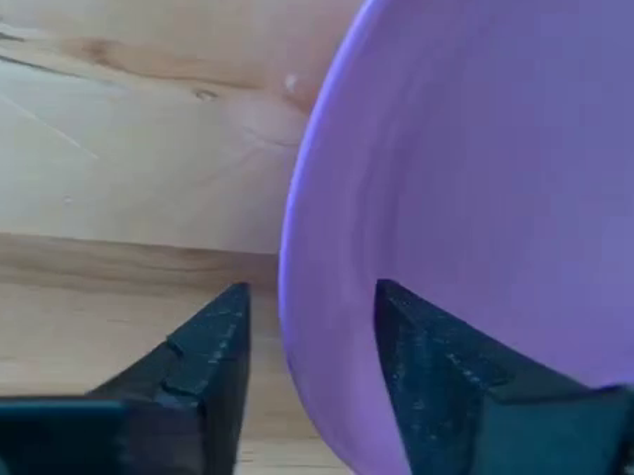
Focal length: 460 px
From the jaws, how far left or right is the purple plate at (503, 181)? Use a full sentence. Compared with the fingertips, the purple plate at (503, 181) sits off to the side by 5.0 centimeters to the right.
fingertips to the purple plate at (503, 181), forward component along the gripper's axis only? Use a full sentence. For the fingertips to be even with the purple plate at (503, 181), the arm must advance 2.0 centimeters.
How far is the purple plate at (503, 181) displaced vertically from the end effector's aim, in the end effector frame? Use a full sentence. In the tool frame, the up-or-down offset from the tool line to the purple plate at (503, 181) is 2.4 centimeters up.
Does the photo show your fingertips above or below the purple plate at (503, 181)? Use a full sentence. In the photo, the fingertips are below the purple plate at (503, 181).
